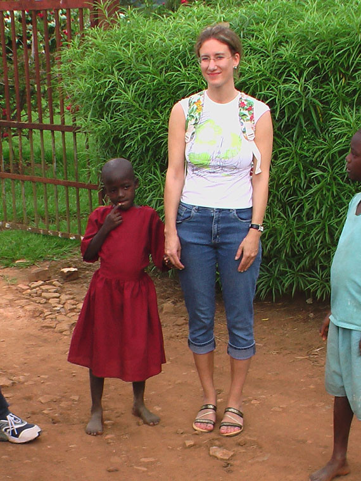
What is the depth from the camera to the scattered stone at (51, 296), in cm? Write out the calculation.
Edge pixels: (41, 295), (60, 295)
Actual size across the view ≈ 14.7 cm
Size in the image = 60 - 41 = 19 px
Focal length ≈ 660 px
Distance from the camera = focal length × actual size / size in the image = 660 × 14.7 / 19 = 510.6 cm
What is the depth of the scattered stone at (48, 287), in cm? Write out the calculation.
Edge pixels: (40, 286), (59, 289)
Actual size across the view ≈ 15.6 cm
Size in the image = √((59 - 40)² + (289 - 286)²) = 19 px
Distance from the camera = focal length × actual size / size in the image = 660 × 15.6 / 19 = 541.9 cm
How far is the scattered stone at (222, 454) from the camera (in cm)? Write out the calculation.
Edge pixels: (209, 449), (231, 457)
Actual size across the view ≈ 10.9 cm
Size in the image = √((231 - 209)² + (457 - 449)²) = 23 px
Distance from the camera = focal length × actual size / size in the image = 660 × 10.9 / 23 = 312.8 cm
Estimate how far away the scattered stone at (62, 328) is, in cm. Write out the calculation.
Edge pixels: (55, 328), (70, 328)
Actual size across the view ≈ 10.2 cm
Size in the image = 70 - 55 = 15 px
Distance from the camera = focal length × actual size / size in the image = 660 × 10.2 / 15 = 448.8 cm
